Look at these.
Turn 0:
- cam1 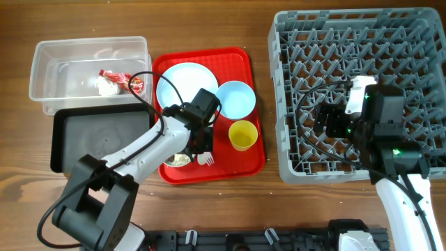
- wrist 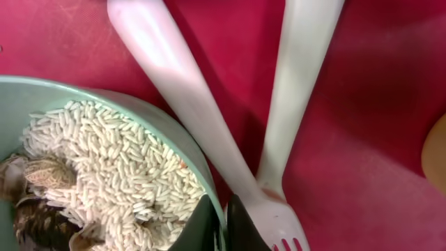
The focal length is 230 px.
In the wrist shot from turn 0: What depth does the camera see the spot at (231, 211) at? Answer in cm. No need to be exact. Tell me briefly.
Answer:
Roughly 8 cm.
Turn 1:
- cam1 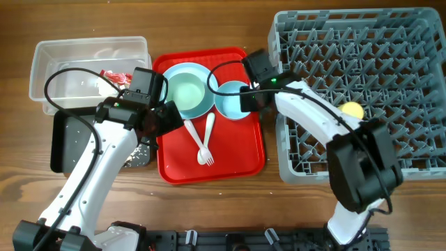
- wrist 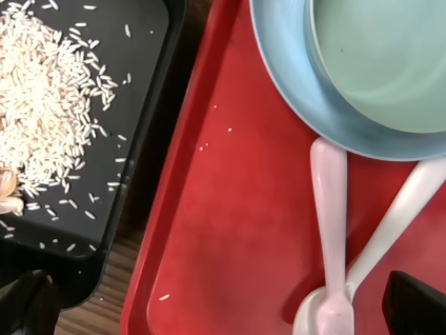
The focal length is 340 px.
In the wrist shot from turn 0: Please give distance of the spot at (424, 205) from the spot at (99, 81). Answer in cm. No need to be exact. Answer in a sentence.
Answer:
I get 19 cm.
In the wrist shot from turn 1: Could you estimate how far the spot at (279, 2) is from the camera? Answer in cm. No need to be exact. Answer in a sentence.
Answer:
The camera is 19 cm from the spot at (279, 2).
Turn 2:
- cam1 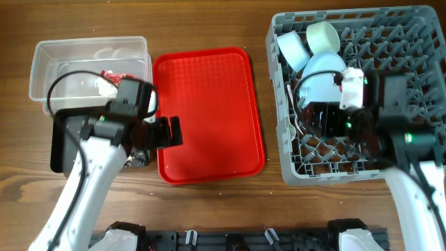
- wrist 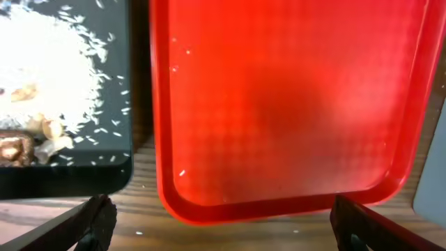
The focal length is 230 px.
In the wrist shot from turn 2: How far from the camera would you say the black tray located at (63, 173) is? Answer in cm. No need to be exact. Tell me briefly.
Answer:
About 20 cm.
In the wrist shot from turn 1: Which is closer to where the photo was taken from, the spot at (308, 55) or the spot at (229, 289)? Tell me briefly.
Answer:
Looks like the spot at (308, 55).
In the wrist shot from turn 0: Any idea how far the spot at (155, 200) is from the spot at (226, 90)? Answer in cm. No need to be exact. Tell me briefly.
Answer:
About 6 cm.
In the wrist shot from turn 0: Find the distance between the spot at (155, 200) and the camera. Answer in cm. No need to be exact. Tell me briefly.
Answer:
About 11 cm.
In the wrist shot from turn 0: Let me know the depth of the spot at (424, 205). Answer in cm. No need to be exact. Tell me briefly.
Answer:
Around 13 cm.
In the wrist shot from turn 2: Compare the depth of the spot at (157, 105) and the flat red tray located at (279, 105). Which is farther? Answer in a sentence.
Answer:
The flat red tray located at (279, 105) is further away.
